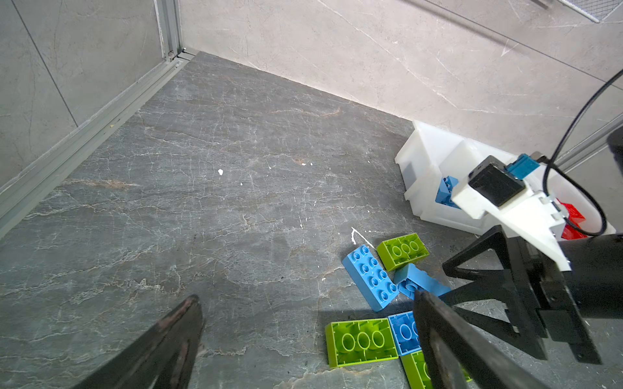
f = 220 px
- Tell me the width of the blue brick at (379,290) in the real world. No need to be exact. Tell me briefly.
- Just about 0.04 m.
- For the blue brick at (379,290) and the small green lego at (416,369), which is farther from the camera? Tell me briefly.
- That's the blue brick.
